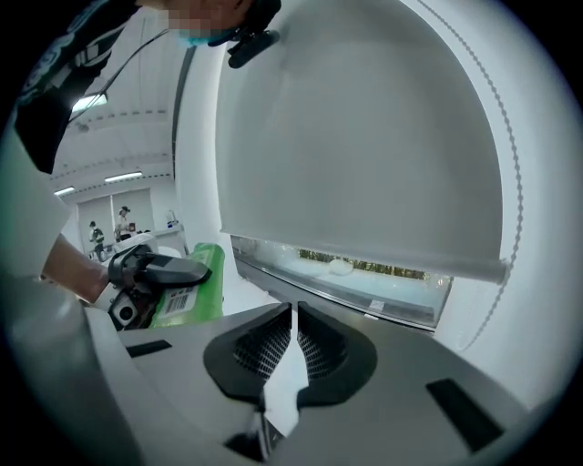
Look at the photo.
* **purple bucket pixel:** no purple bucket in view
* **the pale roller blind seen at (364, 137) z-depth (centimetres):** 15.2
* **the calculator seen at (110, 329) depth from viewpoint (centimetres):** not in frame
